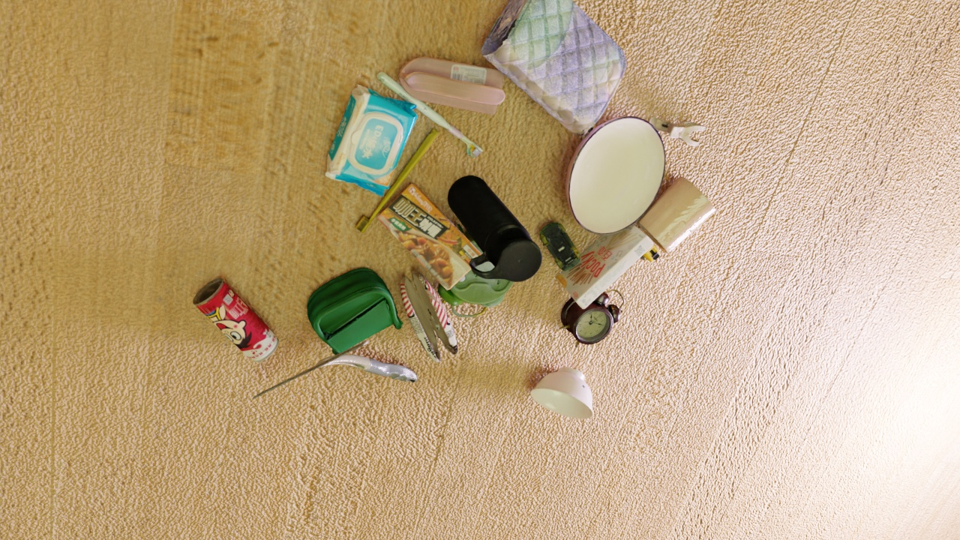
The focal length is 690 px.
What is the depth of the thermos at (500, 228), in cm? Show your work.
Edges: (455, 181), (527, 279)
True size across the view ~ 17.1 cm
Apparent size = sqrt((527 - 455)**2 + (279 - 181)**2) = 122 px
Distance = focal length * true size / apparent size = 690 * 17.1 / 122 = 96.7 cm
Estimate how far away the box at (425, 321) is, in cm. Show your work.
Edges: (412, 269), (454, 354)
True size across the view ~ 15.2 cm
Apparent size = sqrt((454 - 412)**2 + (354 - 269)**2) = 95 px
Distance = focal length * true size / apparent size = 690 * 15.2 / 95 = 110.4 cm
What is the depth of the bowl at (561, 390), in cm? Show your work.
Edges: (530, 393), (591, 393)
True size across the view ~ 11.2 cm
Apparent size = 591 - 530 = 61 px
Distance = focal length * true size / apparent size = 690 * 11.2 / 61 = 126.7 cm
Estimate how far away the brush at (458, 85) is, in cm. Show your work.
Edges: (398, 74), (505, 94)
True size across the view ~ 14.9 cm
Apparent size = sqrt((505 - 398)**2 + (94 - 74)**2) = 109 px
Distance = focal length * true size / apparent size = 690 * 14.9 / 109 = 94.3 cm
